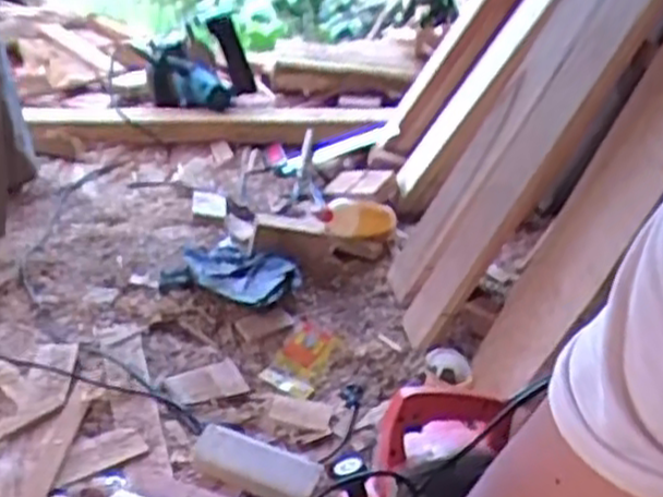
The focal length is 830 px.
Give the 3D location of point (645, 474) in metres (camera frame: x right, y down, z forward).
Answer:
(0.130, 0.094, 0.346)

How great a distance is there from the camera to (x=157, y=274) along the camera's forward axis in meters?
1.409

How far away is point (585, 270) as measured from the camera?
3.309 ft

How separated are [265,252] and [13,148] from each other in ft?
1.739

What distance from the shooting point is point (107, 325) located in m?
1.265

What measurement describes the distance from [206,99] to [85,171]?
1.206 ft

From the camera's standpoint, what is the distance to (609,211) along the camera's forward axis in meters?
1.011

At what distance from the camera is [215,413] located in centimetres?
113.7

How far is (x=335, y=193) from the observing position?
1.706 metres

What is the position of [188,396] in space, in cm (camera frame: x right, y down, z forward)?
(-20.1, 20.7, 115.4)

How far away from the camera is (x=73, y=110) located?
188.3cm

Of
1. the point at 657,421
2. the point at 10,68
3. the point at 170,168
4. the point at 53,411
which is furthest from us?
the point at 10,68

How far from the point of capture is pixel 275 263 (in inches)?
55.00

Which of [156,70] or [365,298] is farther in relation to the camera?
[156,70]

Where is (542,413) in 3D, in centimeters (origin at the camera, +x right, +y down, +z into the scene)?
(10.9, 8.5, 42.9)

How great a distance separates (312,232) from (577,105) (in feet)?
1.914

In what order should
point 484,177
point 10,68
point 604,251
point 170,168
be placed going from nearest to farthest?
point 604,251 < point 484,177 < point 170,168 < point 10,68

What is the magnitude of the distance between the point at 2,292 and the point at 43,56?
1101 millimetres

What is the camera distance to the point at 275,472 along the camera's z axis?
100.8 centimetres

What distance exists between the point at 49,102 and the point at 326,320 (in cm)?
98.1

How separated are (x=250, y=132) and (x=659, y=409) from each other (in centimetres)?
156.5

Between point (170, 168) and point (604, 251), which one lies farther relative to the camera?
point (170, 168)

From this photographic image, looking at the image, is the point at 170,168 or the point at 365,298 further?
the point at 170,168
